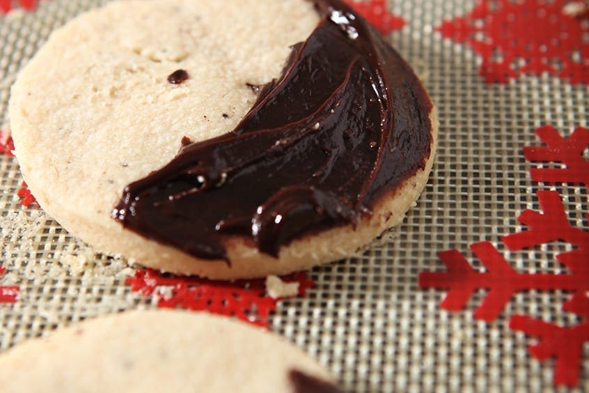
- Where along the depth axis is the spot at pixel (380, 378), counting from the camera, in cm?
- Around 20.2 centimeters.
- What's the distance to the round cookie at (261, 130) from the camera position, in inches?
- It's 8.5 inches away.
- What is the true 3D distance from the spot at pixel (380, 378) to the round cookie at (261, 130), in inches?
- About 1.5 inches, straight-line.
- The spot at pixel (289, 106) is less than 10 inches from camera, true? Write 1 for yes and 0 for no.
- 1
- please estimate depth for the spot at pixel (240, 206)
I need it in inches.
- About 8.3 inches.
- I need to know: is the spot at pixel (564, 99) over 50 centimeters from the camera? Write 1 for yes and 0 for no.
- 0
